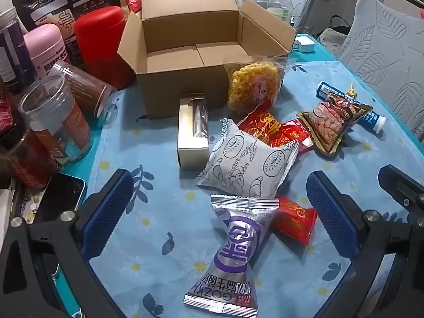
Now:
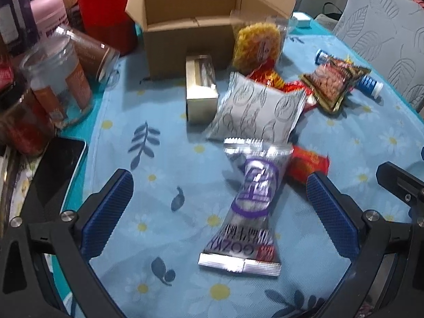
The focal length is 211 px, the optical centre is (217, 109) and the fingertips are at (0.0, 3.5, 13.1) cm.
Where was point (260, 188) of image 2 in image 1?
[240, 246]
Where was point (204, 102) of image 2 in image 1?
[196, 151]
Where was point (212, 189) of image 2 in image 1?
[200, 237]
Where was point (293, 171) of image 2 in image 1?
[279, 225]
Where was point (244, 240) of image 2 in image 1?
[223, 289]
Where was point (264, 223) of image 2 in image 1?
[242, 277]
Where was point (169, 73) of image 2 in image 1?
[164, 113]
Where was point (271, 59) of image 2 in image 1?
[268, 99]
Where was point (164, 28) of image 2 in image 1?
[158, 69]
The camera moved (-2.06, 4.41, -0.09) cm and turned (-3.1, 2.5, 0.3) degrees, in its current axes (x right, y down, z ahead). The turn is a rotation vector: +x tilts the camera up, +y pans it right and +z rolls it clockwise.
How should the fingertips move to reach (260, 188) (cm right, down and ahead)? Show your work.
In image 1: (240, 246)
Lens distortion: too large to triangulate
Depth by eye ≈ 15.5 cm
Right of the camera ≈ 3.4 cm
Down from the camera ≈ 6.1 cm
From the fingertips = (right, down, depth) - fingertips = (3.4, 6.1, 15.5) - (0.0, 3.5, 13.1) = (3.4, 2.6, 2.4) cm
Between the fingers? no
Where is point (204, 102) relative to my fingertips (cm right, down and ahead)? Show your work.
In image 1: (196, 151)
Lens distortion: small
With the camera's turn undone = (196, 151) rotated by (3.1, -2.5, -0.3) degrees = (187, 140)
Shift in y = 140 - 102 = 38 px
Pixels from centre = 140 - 109 = 31 px
Depth = (focal length · move down - pixels from centre · move ahead) / shift = (211 · 4.41 - 31 · (-0.09)) / 38 = (930.51 - (-2.79)) / 38 = 933.3 / 38 = 24.6 cm
Right of the camera = (x - centre x) · depth / focal length = (204 - 217) · 24.6 / 211 = -1.5 cm
Down from the camera = (y - centre y) · depth / focal length = (102 - 109) · 24.6 / 211 = -0.8 cm
From the fingertips = (right, down, depth) - fingertips = (-1.5, -0.8, 24.6) - (0.0, 3.5, 13.1) = (-1.5, -4.3, 11.5) cm
Between the fingers? no
